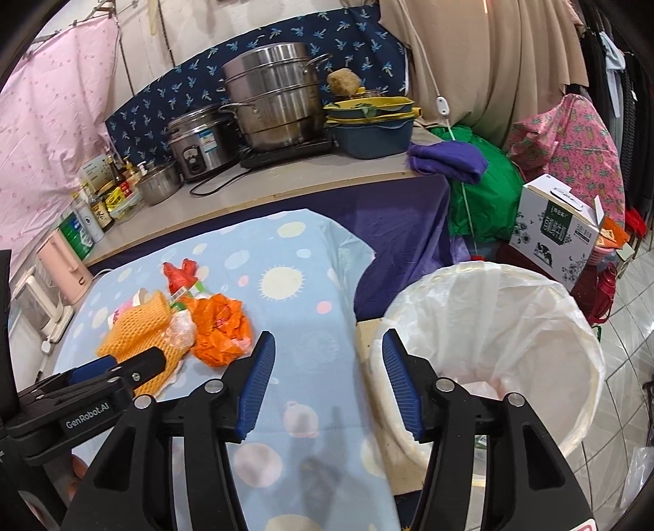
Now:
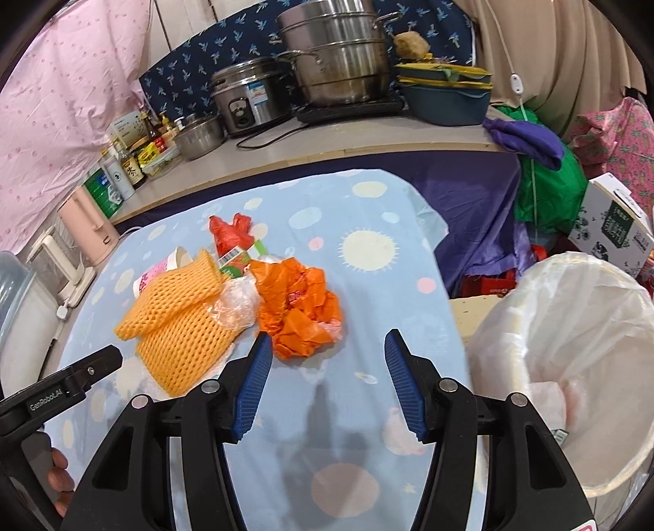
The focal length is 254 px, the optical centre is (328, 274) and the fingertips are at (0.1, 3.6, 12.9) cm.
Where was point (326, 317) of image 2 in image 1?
[241, 336]
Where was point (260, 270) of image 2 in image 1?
[191, 303]
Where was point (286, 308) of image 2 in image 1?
[212, 330]
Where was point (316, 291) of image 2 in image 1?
[234, 317]
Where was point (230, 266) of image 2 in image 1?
[178, 302]
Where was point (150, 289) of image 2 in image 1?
[120, 321]
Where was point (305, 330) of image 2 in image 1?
[221, 344]
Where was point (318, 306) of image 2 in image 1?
[235, 328]
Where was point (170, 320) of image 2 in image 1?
[136, 343]
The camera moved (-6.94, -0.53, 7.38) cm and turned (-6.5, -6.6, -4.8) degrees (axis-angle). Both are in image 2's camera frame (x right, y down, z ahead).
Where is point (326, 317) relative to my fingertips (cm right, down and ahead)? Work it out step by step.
Match in image 1: (241, 336)
Lens distortion: too large to triangulate
Depth ≈ 20.9 cm
Right of the camera = (x - centre x) * depth / focal length = (326 - 328) * 20.9 / 254 = -0.2 cm
Down from the camera = (y - centre y) * depth / focal length = (317 - 274) * 20.9 / 254 = 3.5 cm
From the fingertips = (right, down, depth) - fingertips = (-0.2, 3.5, 20.9) - (0.1, 3.6, 12.9) = (-0.3, -0.1, 8.0) cm
Would closing now pinch that exact spot? no
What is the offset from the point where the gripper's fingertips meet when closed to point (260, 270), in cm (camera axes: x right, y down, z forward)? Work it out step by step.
Match in image 1: (191, 303)
Lens distortion: too large to triangulate
Depth ≈ 19.1 cm
Right of the camera = (x - centre x) * depth / focal length = (260 - 328) * 19.1 / 254 = -5.1 cm
Down from the camera = (y - centre y) * depth / focal length = (270 - 274) * 19.1 / 254 = -0.3 cm
From the fingertips = (right, down, depth) - fingertips = (-5.1, -0.3, 19.1) - (0.1, 3.6, 12.9) = (-5.2, -3.9, 6.2) cm
Would closing now pinch that exact spot? no
